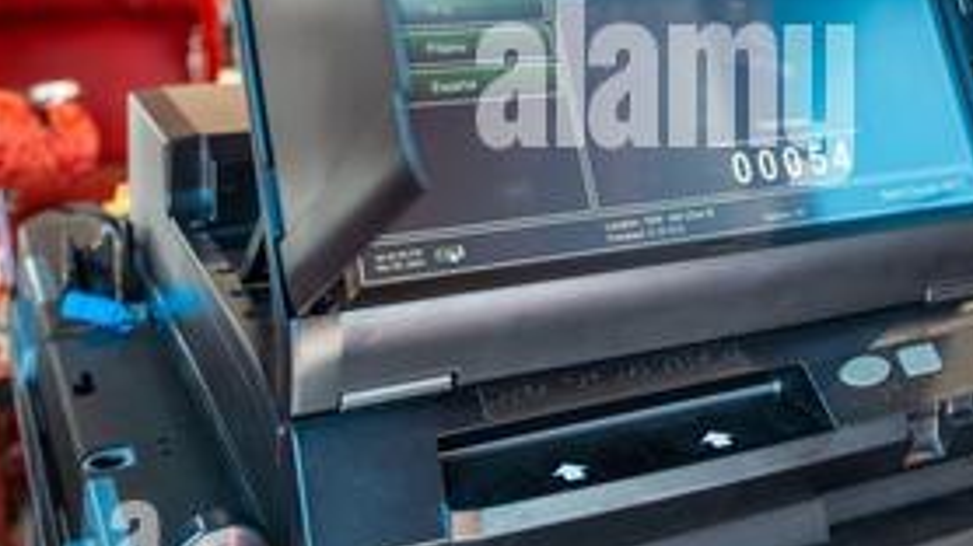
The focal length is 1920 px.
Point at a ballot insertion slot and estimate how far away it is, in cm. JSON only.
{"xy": [628, 439], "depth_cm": 90.9}
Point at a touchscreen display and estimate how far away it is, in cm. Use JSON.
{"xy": [659, 64], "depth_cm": 96.6}
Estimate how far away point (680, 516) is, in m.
0.88
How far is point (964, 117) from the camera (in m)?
1.05
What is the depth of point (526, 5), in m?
0.94
